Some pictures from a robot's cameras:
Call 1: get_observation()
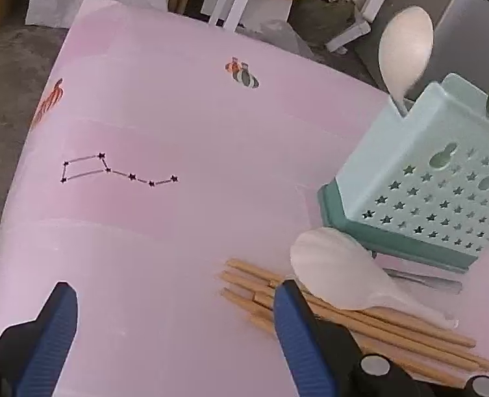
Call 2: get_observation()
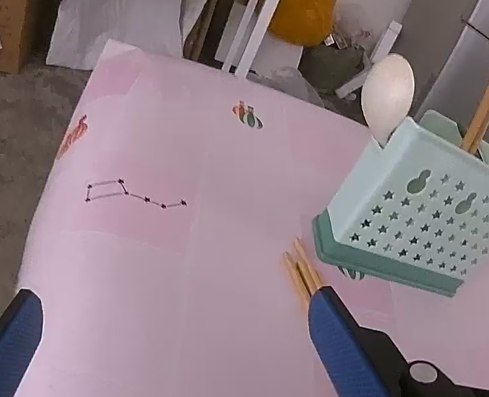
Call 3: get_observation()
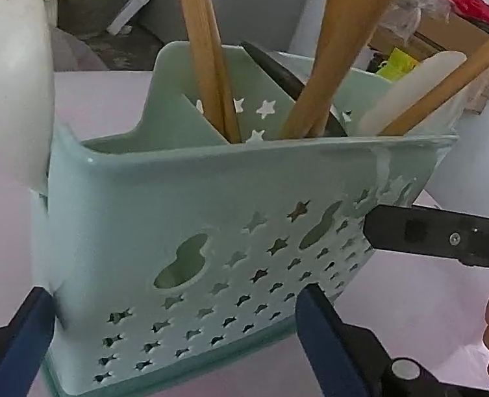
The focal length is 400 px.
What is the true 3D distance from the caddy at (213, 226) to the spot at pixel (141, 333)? 4.8 cm.
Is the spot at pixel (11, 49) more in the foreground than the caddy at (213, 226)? Yes.
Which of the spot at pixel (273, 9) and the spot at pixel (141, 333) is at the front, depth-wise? The spot at pixel (141, 333).
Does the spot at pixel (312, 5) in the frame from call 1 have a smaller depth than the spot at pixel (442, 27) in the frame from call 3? No.
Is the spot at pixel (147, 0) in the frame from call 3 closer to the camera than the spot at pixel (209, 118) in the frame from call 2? No.
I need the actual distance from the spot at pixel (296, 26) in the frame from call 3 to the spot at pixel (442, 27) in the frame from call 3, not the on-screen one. 97.2 cm.
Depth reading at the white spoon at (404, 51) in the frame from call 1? 22.8 cm.
